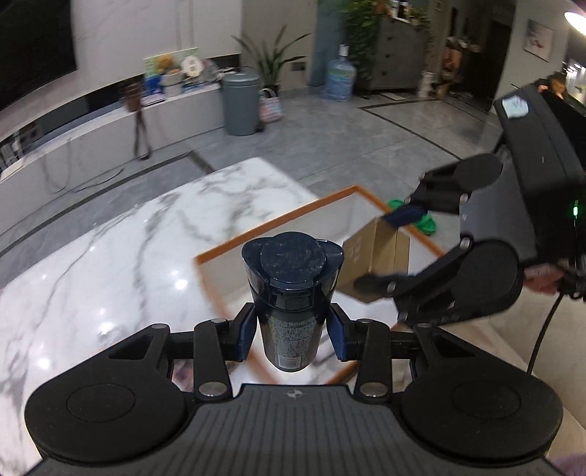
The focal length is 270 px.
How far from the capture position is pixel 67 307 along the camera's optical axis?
372mm

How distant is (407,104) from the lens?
259.8cm

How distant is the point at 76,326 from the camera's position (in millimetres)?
351

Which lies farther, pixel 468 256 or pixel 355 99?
pixel 355 99

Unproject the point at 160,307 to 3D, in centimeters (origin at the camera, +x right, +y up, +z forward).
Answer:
(-21.8, -10.4, 40.3)

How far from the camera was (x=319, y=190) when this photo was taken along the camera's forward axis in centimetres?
133.8

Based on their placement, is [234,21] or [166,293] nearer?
[166,293]

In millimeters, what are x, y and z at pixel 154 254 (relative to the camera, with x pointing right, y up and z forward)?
(-267, -21, 475)

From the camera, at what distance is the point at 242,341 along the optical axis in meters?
0.10

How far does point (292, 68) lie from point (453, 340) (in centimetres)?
262.2

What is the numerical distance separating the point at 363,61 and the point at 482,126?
1739 mm

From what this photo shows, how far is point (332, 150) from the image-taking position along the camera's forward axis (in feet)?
5.39

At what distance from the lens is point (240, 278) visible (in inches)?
16.26

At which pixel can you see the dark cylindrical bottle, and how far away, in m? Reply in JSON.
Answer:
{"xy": [291, 293], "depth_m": 0.092}

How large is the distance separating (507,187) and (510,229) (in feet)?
0.10

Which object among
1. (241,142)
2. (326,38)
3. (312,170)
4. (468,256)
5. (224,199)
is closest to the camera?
(468,256)

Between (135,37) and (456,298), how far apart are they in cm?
200.9

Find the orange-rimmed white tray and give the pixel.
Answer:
[275, 227]

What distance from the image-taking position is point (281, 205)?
592 millimetres
